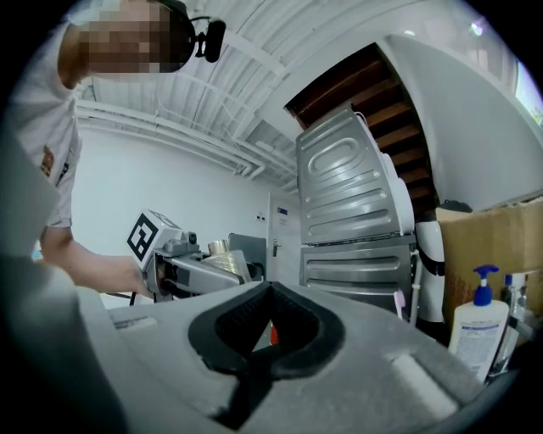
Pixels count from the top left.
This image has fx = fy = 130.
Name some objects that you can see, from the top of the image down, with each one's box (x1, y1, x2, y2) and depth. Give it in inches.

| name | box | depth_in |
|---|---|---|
| gray metal appliance | [297, 107, 416, 314] | 19.2 |
| white door | [266, 193, 301, 285] | 104.5 |

